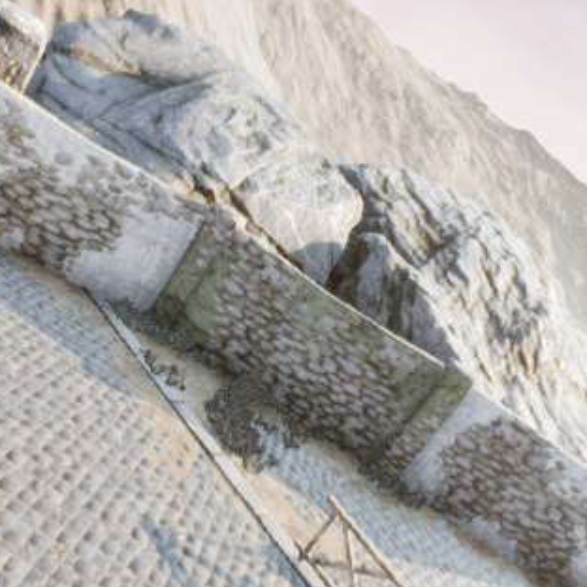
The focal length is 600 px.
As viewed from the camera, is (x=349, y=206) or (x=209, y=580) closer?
(x=209, y=580)

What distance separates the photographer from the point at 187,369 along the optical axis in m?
13.2

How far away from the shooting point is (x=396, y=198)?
22.3 meters

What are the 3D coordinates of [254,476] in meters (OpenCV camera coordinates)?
(-0.71, 3.45, 11.09)

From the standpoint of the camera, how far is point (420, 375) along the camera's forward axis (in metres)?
13.5

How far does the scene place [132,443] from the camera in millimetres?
9926

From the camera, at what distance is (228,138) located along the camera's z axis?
15.8 meters

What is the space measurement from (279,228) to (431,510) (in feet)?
26.0

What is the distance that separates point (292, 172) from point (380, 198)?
5.60 m

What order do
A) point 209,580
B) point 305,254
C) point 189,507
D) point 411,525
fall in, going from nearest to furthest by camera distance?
1. point 209,580
2. point 189,507
3. point 411,525
4. point 305,254

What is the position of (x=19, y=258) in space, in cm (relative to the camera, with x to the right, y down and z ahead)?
(-591, -72, 1323)

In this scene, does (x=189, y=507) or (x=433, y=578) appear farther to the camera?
(x=433, y=578)

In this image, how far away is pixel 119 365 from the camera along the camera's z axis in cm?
1176

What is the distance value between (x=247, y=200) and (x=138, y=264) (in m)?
3.12

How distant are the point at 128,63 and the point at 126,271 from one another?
22.9ft

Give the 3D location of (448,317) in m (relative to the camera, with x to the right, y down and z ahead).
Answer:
(4.40, 0.70, 16.91)

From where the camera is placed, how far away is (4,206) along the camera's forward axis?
13.0m

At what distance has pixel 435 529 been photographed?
43.7ft

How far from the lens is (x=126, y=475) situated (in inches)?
361

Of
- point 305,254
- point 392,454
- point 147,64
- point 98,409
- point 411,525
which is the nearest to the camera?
point 98,409

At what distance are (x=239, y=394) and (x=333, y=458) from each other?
264 centimetres

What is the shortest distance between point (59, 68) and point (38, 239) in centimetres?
495

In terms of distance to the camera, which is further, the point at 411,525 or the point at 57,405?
the point at 411,525
